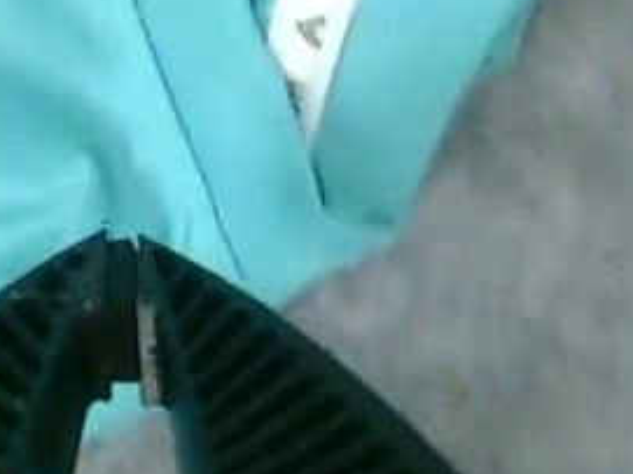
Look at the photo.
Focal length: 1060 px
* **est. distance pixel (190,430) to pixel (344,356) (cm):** 9.1
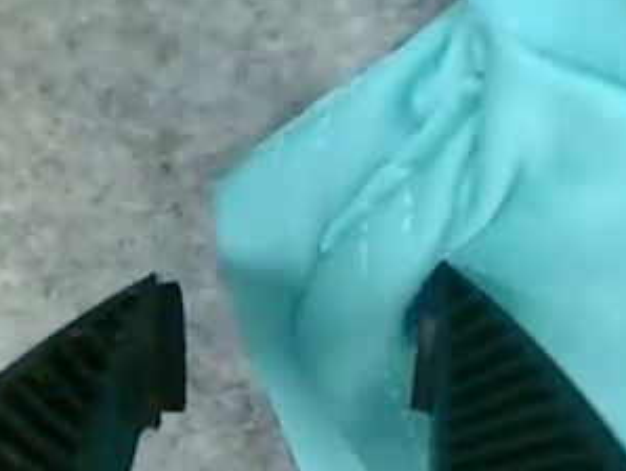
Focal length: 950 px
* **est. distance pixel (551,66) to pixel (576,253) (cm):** 2.6
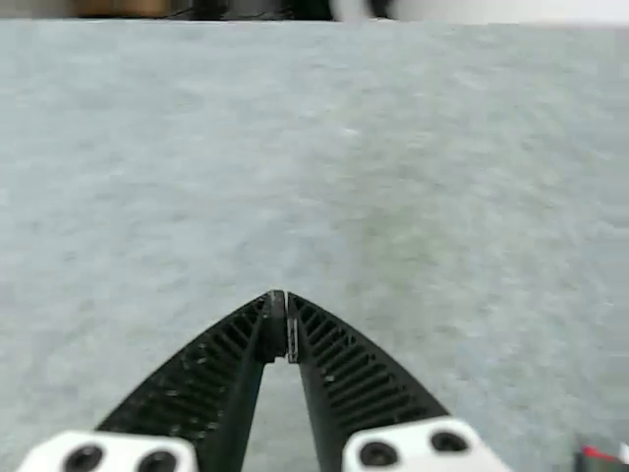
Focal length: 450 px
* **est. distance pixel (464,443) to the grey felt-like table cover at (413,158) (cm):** 32.0
